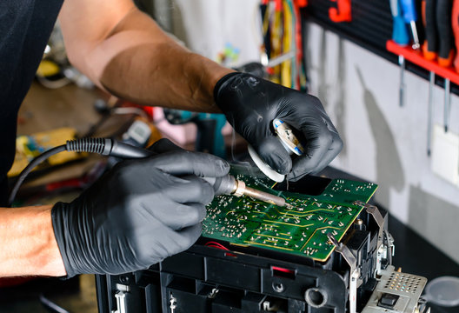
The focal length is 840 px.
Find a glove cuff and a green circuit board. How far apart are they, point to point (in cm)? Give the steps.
Glove cuff: pixel (61, 236), depth ~ 81.3 cm
Green circuit board: pixel (284, 220), depth ~ 86.7 cm
Difference across the image ~ 22.0 cm
Depth difference = 86.7 - 81.3 = 5.4 cm
Total distance = sqrt(difference across the image**2 + depth difference**2) = sqrt(22.0**2 + 5.4**2) = 22.7 cm
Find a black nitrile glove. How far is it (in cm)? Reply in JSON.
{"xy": [136, 213], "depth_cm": 78.6}
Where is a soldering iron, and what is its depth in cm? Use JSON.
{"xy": [136, 151], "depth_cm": 84.1}
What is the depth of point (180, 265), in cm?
86.0
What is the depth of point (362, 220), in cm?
90.0
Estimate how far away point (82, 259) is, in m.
0.816
